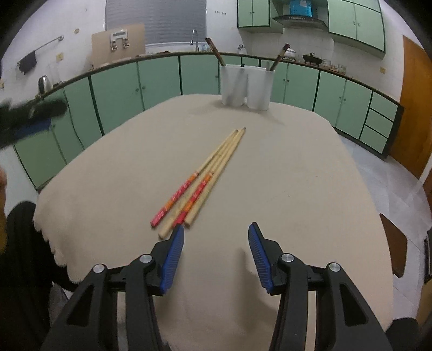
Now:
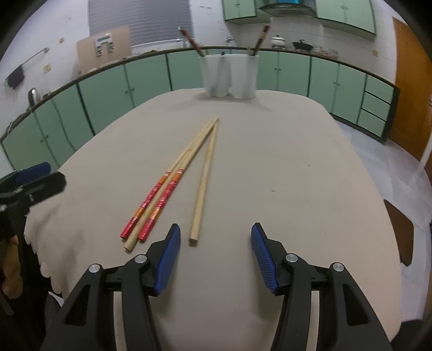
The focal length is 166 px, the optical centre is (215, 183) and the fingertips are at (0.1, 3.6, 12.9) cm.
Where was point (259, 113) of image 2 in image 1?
[272, 126]
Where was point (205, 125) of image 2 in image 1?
[229, 134]
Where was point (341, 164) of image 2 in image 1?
[344, 178]
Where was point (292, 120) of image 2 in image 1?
[304, 135]
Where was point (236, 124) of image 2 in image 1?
[253, 135]
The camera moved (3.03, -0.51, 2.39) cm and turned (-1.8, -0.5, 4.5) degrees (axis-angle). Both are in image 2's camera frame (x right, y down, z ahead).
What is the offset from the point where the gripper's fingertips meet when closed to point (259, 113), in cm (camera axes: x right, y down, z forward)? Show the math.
Match in image 1: (272, 126)
Lens distortion: too large to triangulate
Estimated depth ≈ 31.0 cm
Right of the camera ≈ 8.9 cm
Down from the camera ≈ -14.3 cm
Offset = (right, down, depth) − fingertips = (8.9, -14.3, 31.0) − (0.1, 3.6, 12.9) = (8.8, -17.9, 18.1) cm
If I closed now, would that point be between the fingertips? no
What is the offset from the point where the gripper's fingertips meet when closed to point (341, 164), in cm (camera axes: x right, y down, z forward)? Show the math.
Match in image 1: (344, 178)
Lens distortion: too large to triangulate
Estimated depth ≈ 18.0 cm
Right of the camera ≈ 17.4 cm
Down from the camera ≈ -2.6 cm
Offset = (right, down, depth) − fingertips = (17.4, -2.6, 18.0) − (0.1, 3.6, 12.9) = (17.3, -6.2, 5.1) cm
If I closed now, would that point be between the fingertips? no
